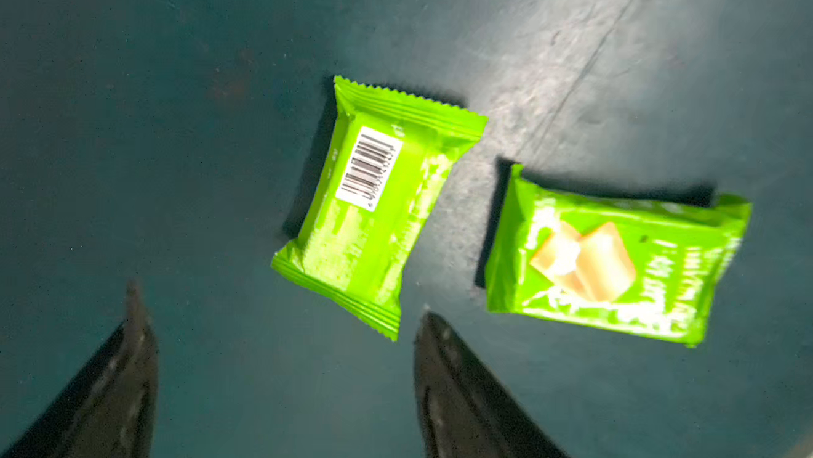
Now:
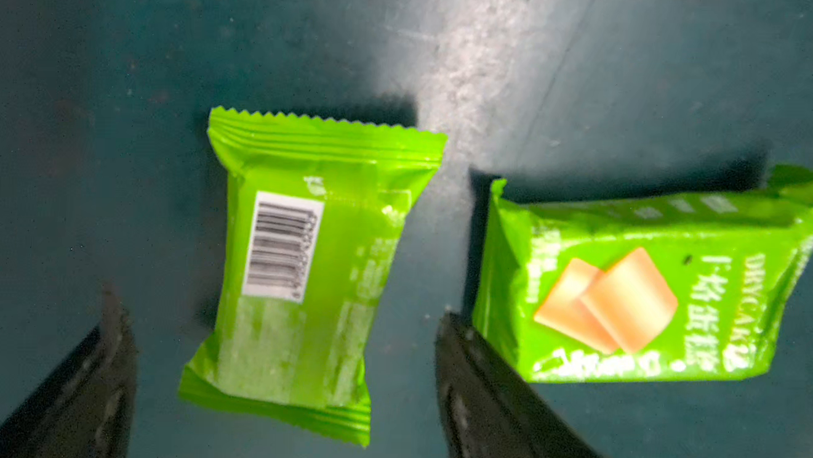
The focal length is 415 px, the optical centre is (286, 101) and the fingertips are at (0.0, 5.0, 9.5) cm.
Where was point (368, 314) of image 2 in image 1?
[416, 229]
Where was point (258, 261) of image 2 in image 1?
[351, 175]
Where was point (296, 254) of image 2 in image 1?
[377, 174]
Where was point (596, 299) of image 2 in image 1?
[576, 257]
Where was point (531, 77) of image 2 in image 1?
[549, 96]
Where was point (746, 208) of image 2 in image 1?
[690, 212]
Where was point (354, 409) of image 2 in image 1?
[390, 310]
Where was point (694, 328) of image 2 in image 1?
[647, 296]
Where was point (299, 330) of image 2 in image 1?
[366, 232]
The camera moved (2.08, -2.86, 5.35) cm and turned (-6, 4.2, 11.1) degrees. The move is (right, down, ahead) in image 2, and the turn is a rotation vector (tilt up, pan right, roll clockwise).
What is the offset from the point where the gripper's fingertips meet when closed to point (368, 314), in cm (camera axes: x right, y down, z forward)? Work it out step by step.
Same point in image 1: (416, 229)
Lens distortion: small
With the camera's turn undone = (416, 229) rotated by (6, -4.2, -11.1) degrees = (398, 158)
Disparity in y = 158 − 314 = -156 px
Pixels from centre = 158 − 101 = 57 px
Depth = (focal length × move down − pixels from centre × move ahead) ÷ disparity = (415 × (-2.86) − 57 × 5.35) ÷ (-156) = (-1186.9 − 304.95) ÷ (-156) = -1491.85 ÷ (-156) = 9.6 cm
Right of the camera ≈ 1.9 cm
Down from the camera ≈ 4.6 cm
Offset = (right, down, depth) − fingertips = (1.9, 4.6, 9.6) − (0.0, 5.0, 9.5) = (1.9, -0.4, 0.1) cm
If I closed now, would that point be between the fingertips? yes
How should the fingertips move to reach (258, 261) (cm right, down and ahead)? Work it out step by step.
Same point in image 1: (351, 175)
Lens distortion: small
With the camera's turn undone = (351, 175) rotated by (6, -4.2, -11.1) degrees = (328, 120)
Disparity in y = 120 − 261 = -141 px
Pixels from centre = 120 − 101 = 19 px
Depth = (focal length × move down − pixels from centre × move ahead) ÷ disparity = (415 × (-2.86) − 19 × 5.35) ÷ (-141) = (-1186.9 − 101.65) ÷ (-141) = -1288.55 ÷ (-141) = 9.1 cm
Right of the camera ≈ -0.6 cm
Down from the camera ≈ 3.3 cm
Offset = (right, down, depth) − fingertips = (-0.6, 3.3, 9.1) − (0.0, 5.0, 9.5) = (-0.6, -1.7, -0.4) cm
If I closed now, would that point be between the fingertips? maybe
